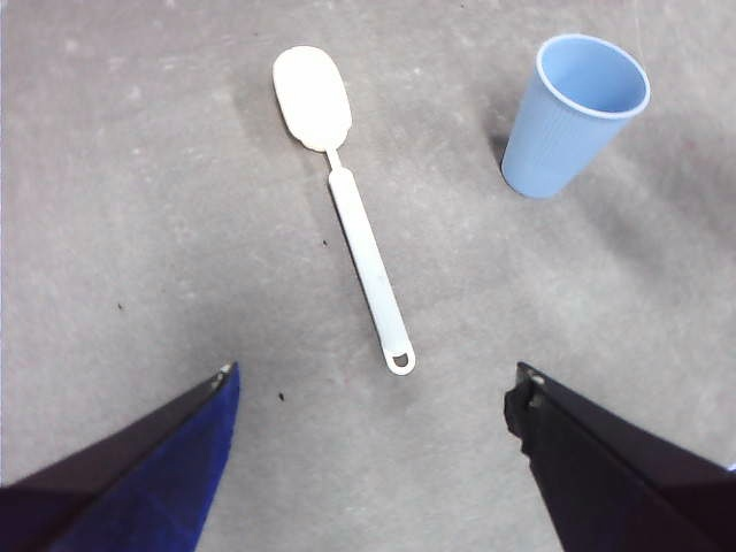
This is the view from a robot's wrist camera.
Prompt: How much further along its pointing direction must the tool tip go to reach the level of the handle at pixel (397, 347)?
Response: 20.4 centimetres

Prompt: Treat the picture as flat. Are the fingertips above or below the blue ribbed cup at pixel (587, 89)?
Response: Below

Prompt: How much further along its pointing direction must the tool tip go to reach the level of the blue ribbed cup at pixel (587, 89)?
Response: 31.7 centimetres

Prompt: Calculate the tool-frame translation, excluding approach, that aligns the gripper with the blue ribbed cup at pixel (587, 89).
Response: Right: 16.3 centimetres, up: 6.6 centimetres

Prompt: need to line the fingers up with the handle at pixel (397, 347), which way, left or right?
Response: Right

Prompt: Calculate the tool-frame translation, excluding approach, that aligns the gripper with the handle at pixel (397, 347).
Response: Right: 1.4 centimetres, down: 9.9 centimetres

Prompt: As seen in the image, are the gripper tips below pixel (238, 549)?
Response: No

